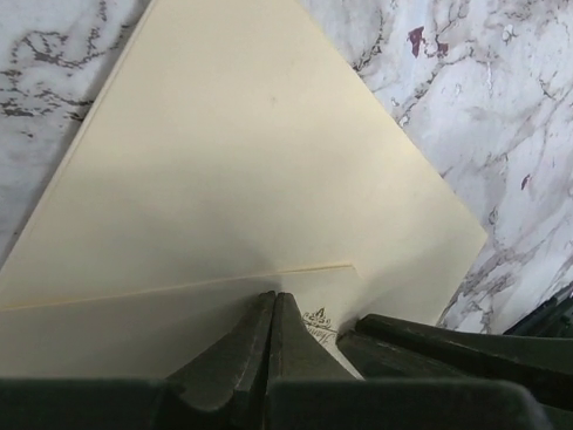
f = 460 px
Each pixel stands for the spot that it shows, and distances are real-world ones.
Work out how far the spot at pixel x=530, y=314 is from the spot at pixel x=137, y=277. Answer: My estimate is 39.5 cm.
distance camera the spot at pixel x=545, y=254 Answer: Roughly 35.5 cm from the viewpoint.
Say the depth of the spot at pixel x=441, y=40. Answer: Roughly 16.2 cm from the viewpoint.
how far away is the spot at pixel x=137, y=277 from the camera in this shot Answer: It's 11.6 cm away.
Which is the more faraway one, the spot at pixel x=456, y=356 or the spot at pixel x=191, y=285? Answer: The spot at pixel x=456, y=356 is the farther one.
